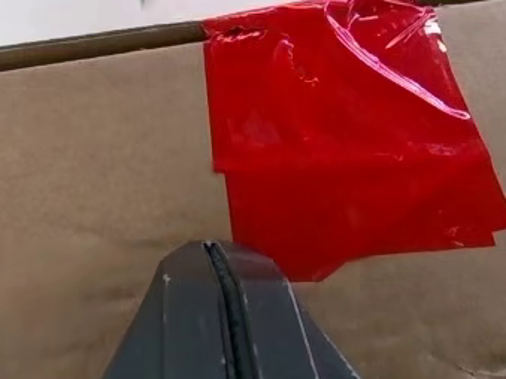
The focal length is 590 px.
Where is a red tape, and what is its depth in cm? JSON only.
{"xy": [350, 151], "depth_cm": 10.7}
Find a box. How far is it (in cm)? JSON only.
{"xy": [499, 355], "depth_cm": 9.5}
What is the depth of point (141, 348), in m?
0.068
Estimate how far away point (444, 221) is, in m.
0.103
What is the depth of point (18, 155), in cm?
11.3
